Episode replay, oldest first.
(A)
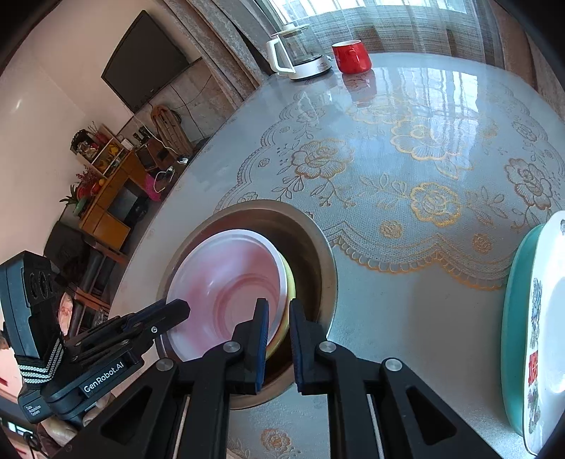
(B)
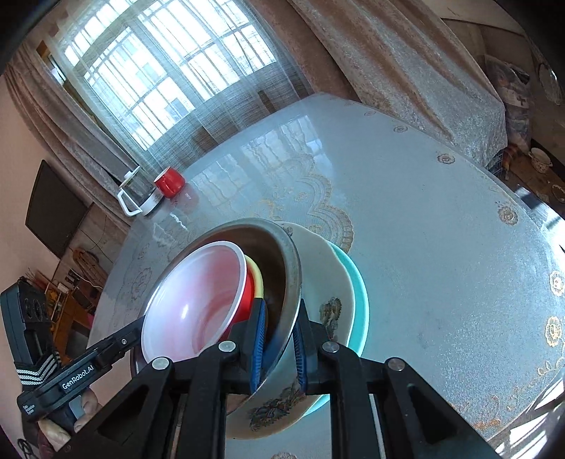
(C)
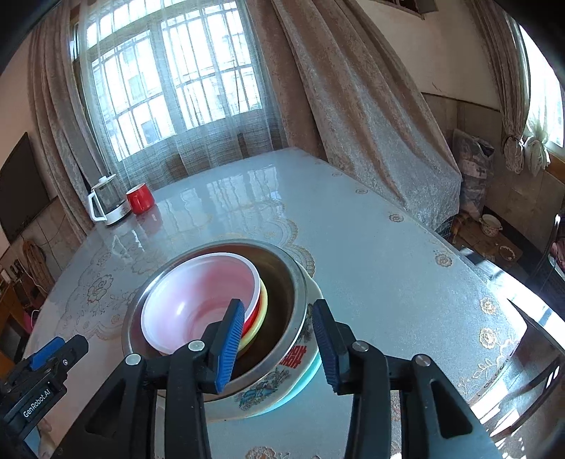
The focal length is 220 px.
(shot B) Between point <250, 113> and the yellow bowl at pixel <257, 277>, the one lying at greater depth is point <250, 113>.
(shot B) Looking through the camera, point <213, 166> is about 635 millimeters away.
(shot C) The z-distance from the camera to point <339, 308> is 227 millimeters.
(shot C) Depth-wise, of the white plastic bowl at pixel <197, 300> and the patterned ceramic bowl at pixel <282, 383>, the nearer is the patterned ceramic bowl.
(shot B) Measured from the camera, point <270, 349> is 100 millimeters away.
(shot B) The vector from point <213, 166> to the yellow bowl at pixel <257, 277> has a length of 605 millimeters.
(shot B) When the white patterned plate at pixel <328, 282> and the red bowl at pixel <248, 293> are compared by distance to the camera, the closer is the red bowl.
